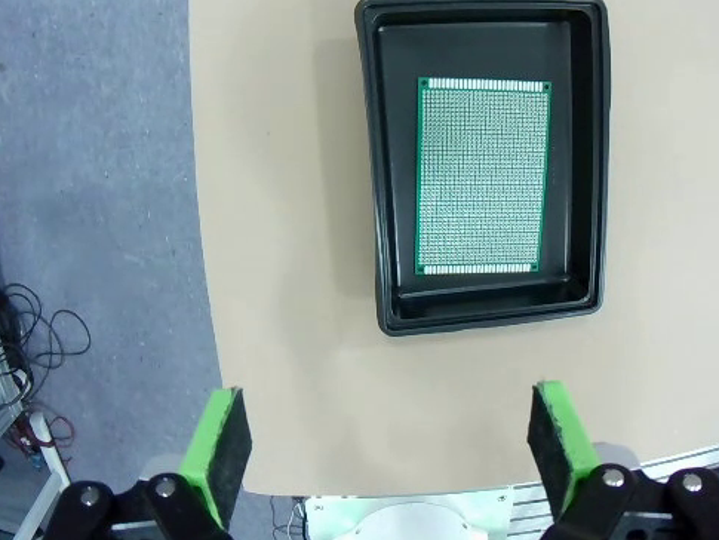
The black tray at (498,36) lies at roughly 11.4 in from the camera.
The true width of the green board at (482,128) is 3.1 in.
From the black tray at (498,36) to the green board at (482,128) it is 2.2 in.
